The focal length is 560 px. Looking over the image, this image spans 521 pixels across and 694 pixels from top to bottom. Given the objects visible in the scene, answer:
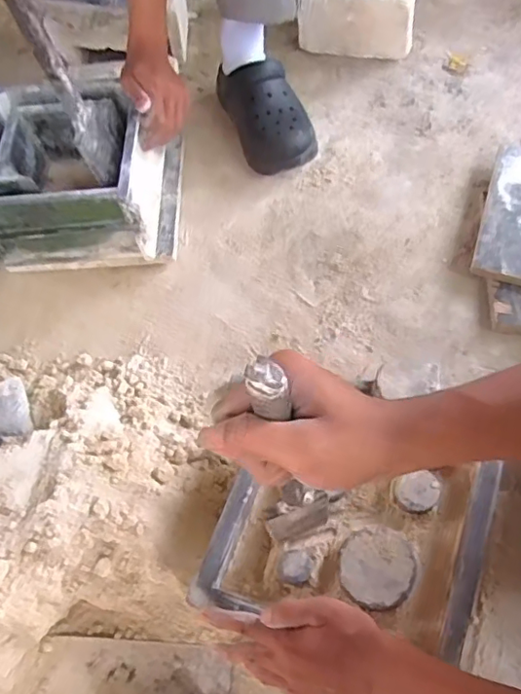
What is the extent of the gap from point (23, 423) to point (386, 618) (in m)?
0.487

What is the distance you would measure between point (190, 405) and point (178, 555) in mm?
194

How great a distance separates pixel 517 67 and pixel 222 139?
21.16 inches

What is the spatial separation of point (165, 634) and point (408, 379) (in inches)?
15.82

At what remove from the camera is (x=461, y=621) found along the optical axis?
0.465 meters

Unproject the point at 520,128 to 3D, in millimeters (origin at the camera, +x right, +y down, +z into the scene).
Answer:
(429, -355, 929)

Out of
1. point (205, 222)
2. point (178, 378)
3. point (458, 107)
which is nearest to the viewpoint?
point (178, 378)

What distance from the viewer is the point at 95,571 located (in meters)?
0.578

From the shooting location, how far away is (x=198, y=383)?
0.742 meters

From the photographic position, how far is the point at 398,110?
38.01 inches

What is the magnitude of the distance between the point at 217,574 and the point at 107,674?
0.187 meters

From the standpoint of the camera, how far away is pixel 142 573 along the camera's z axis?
0.582 m

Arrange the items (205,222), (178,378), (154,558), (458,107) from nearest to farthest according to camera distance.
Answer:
(154,558), (178,378), (205,222), (458,107)

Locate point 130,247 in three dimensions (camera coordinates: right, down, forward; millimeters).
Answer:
(-177, -133, 799)

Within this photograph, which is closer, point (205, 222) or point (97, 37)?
point (205, 222)

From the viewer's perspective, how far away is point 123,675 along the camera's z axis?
56.8cm

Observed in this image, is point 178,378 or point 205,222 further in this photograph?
point 205,222

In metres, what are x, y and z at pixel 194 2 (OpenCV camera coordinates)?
(-0.123, -0.655, 1.151)

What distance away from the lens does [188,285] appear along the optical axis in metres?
0.819

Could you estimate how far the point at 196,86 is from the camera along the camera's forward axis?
1022 millimetres

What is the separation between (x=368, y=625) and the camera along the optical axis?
1.437ft

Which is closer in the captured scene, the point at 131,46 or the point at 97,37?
the point at 131,46

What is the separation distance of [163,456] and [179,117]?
1.447 ft
